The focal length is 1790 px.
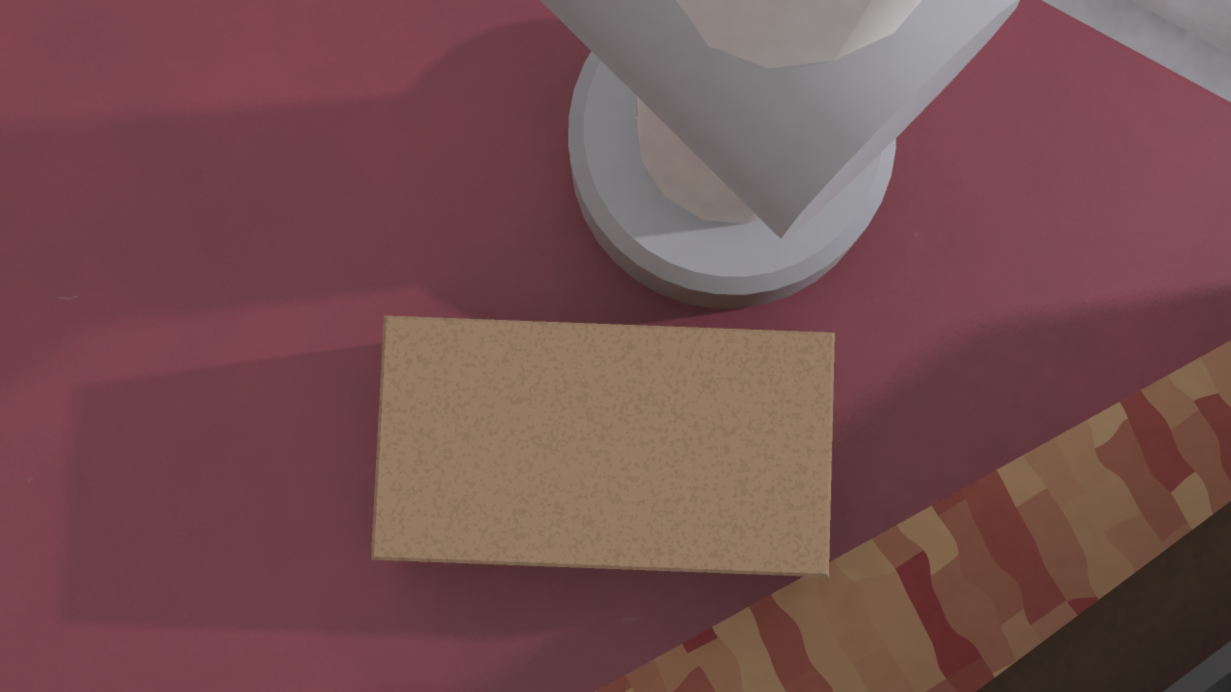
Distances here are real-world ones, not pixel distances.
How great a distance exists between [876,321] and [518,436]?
113 mm

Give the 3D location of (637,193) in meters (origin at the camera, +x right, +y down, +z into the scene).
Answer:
(0.005, -0.039, 0.453)

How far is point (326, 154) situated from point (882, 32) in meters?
0.220

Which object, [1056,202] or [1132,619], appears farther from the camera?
[1056,202]

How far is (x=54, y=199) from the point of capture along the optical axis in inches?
19.21

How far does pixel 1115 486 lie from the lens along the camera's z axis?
1.573ft

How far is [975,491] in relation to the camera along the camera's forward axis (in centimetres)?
47.9

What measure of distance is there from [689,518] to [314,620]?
113 millimetres

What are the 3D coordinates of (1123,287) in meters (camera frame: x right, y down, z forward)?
(0.138, -0.016, 0.486)

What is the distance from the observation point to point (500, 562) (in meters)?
0.427

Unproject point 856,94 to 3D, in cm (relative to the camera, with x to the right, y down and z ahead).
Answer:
(4.2, -4.4, 31.3)

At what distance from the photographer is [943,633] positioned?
47.5 centimetres

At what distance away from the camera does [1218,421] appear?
0.481 m

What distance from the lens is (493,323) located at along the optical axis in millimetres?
433

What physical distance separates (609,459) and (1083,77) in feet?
0.580

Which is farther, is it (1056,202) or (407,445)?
(1056,202)

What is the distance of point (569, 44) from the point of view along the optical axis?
493mm

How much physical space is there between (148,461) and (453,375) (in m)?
0.102

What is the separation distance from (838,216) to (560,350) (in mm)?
80

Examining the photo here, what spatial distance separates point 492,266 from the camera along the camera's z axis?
1.595 feet
